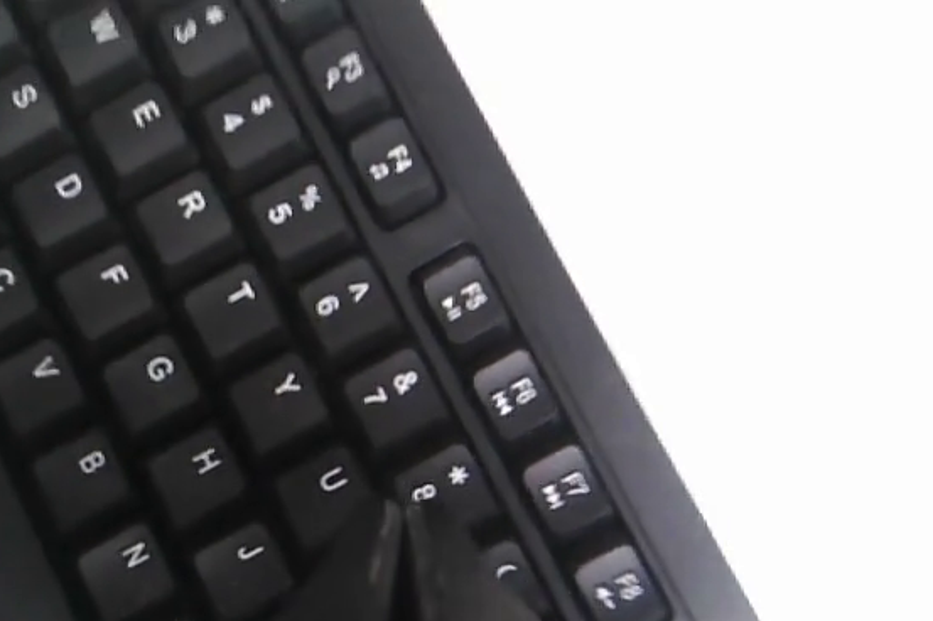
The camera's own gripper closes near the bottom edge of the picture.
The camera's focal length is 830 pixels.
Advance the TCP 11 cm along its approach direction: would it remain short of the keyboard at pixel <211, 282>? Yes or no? no
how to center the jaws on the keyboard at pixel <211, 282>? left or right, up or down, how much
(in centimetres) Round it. 3 cm left, 4 cm up
